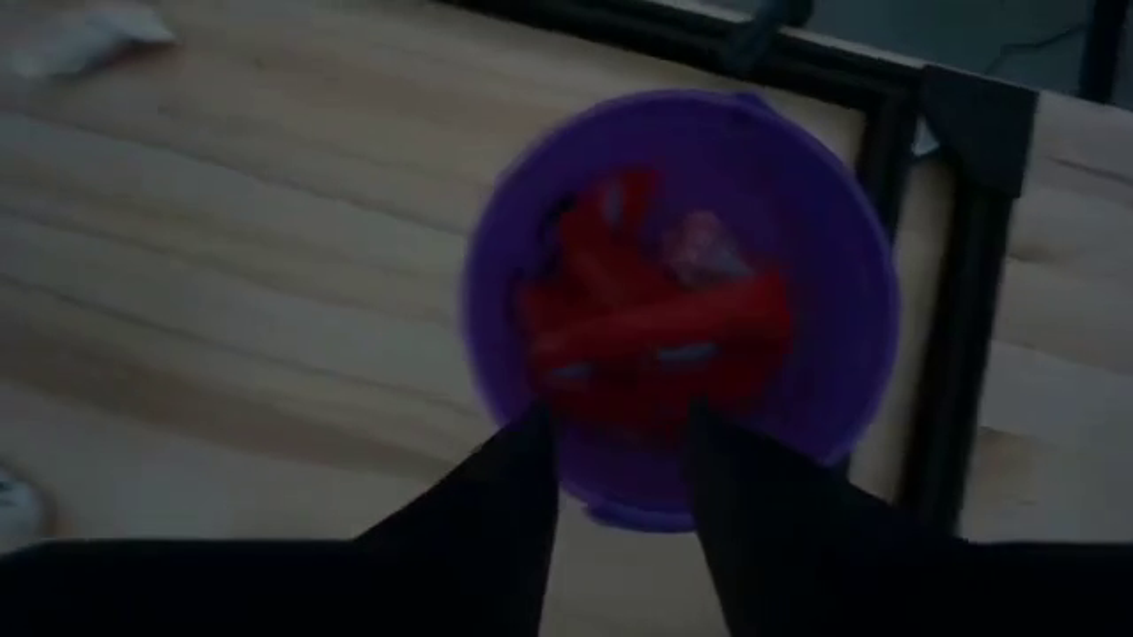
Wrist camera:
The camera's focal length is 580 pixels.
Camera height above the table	302 mm
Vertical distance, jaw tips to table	191 mm
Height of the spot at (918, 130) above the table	19 mm
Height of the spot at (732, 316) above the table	71 mm
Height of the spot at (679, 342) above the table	73 mm
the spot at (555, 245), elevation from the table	71 mm
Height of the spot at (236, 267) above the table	0 mm
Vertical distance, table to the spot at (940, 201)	0 mm
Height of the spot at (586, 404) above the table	83 mm
